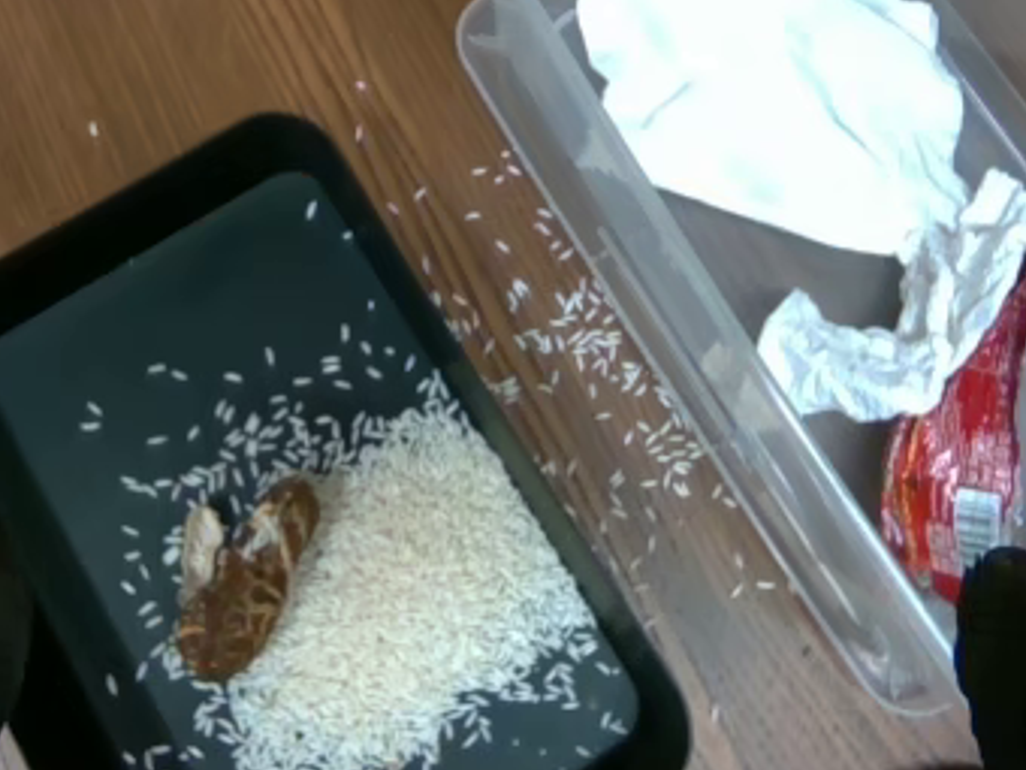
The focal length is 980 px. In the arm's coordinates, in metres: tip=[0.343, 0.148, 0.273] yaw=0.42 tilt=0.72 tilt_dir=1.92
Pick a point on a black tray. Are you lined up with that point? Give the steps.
Black tray: at (46, 421)
Spot straight below the gripper: (448, 526)
Gap right in the picture ≈ -0.152 m
Gap up in the picture ≈ 0.036 m
Picture right, in the arm's axes = (cos(yaw), sin(yaw)) = (cos(0.42), sin(0.42)) = (0.913, 0.408)
Picture up, in the arm's axes = (-sin(yaw), cos(yaw)) = (-0.408, 0.913)
Move = gap right × picture right + gap up × picture up = -0.152 × (0.913, 0.408) + 0.036 × (-0.408, 0.913) = (-0.153, -0.029) m
New position = tip + move = (0.343, 0.148) + (-0.153, -0.029) = (0.190, 0.119) m
Length of the move = √((-0.153)² + (-0.029)²) = 0.156 m
Lined up (within 0.02 m)? 0.156 ≥ 0.02, so no
